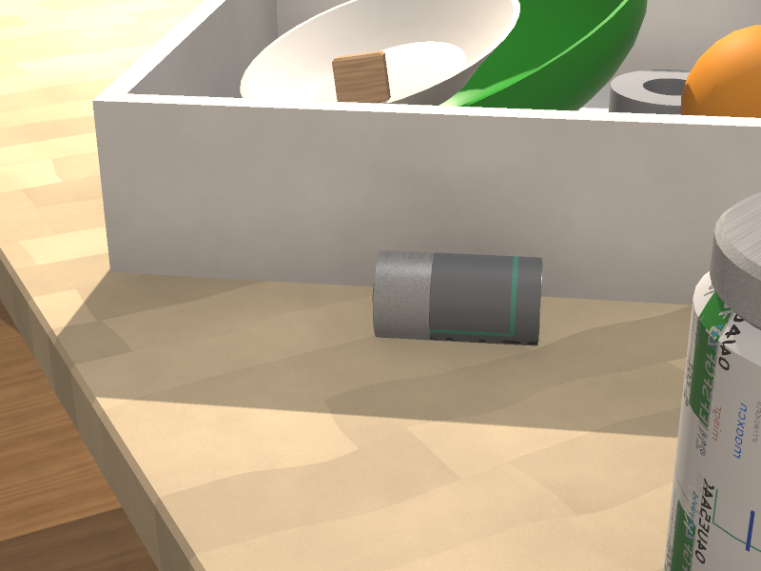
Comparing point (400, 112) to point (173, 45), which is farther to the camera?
point (173, 45)

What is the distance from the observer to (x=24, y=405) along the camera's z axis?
174.3 cm

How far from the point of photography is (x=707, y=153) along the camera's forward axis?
493mm

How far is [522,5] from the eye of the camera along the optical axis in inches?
28.19

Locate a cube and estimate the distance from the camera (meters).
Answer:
(361, 78), 0.583 meters

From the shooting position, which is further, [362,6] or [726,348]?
[362,6]

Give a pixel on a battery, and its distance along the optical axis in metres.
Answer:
(458, 297), 0.473 metres

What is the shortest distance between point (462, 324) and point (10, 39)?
53.3cm

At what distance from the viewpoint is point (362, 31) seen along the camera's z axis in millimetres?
689

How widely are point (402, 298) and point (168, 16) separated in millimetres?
535

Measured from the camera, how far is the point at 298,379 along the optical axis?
468 millimetres

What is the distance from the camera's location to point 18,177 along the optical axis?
653 millimetres

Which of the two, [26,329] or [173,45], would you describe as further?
[173,45]

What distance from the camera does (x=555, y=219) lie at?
51.3 centimetres

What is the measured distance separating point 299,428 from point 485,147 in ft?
0.45

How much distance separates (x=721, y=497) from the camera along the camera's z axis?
1.023ft

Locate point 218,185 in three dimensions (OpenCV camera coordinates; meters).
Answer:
(-0.065, -0.040, 0.527)

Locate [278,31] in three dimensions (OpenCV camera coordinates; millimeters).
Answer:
(-62, -154, 796)

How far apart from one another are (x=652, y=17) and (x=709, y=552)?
1.636 ft
